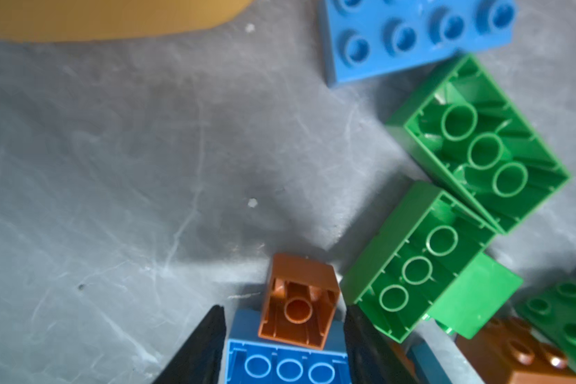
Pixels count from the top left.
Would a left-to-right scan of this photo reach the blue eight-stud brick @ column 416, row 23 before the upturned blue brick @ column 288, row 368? No.
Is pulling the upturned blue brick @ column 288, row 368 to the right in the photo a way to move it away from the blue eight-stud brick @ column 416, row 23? No.
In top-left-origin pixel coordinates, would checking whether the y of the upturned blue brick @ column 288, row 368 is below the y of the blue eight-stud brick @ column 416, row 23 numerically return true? No.
